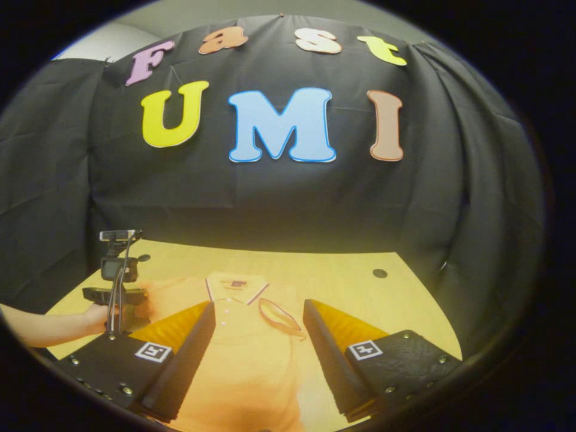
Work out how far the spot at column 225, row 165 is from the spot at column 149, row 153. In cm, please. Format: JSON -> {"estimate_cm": 33.6}
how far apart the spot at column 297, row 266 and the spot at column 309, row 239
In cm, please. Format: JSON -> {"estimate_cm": 12.8}
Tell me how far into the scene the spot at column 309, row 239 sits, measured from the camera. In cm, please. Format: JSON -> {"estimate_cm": 69.0}
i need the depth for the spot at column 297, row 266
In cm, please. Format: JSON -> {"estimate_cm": 61.0}
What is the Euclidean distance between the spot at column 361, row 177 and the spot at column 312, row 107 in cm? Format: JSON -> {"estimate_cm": 31.3}
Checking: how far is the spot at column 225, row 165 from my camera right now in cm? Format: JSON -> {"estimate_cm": 60.6}
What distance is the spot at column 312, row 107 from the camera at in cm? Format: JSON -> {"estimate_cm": 54.3}
